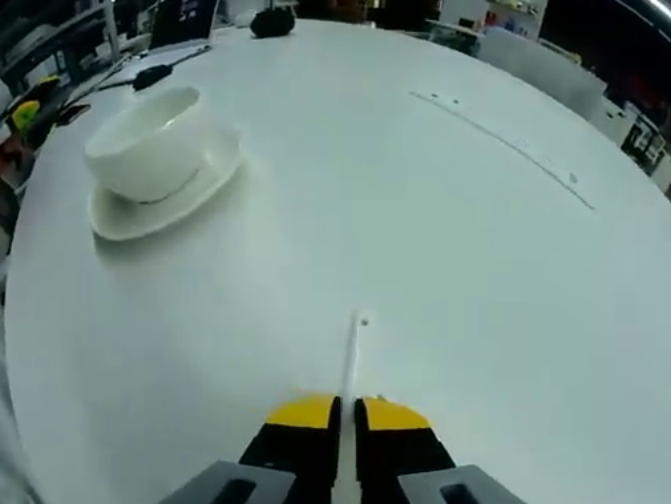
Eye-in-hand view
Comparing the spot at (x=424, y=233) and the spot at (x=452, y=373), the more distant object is the spot at (x=424, y=233).
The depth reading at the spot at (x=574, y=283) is 16.0 cm.
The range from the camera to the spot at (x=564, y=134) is 35.9 cm.
